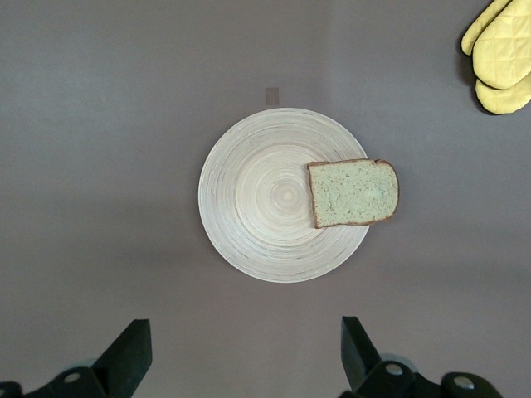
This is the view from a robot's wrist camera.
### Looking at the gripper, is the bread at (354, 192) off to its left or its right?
The lateral correction needed for the bread at (354, 192) is to the right.

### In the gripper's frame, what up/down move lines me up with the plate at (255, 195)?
The up/down offset of the plate at (255, 195) from the tool axis, in gripper coordinates, is 39 mm up.

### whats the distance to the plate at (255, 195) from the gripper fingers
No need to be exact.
Distance from the claw tips to the plate at (255, 195) is estimated at 417 mm.

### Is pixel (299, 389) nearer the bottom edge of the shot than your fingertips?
Yep.

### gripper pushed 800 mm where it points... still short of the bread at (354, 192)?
Nope

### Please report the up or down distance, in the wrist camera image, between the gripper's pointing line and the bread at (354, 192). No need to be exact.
In the gripper frame, the bread at (354, 192)'s up/down displacement from the approach line is 46 mm up.

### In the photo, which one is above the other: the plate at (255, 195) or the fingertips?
The plate at (255, 195) appears above the fingertips in the photo.

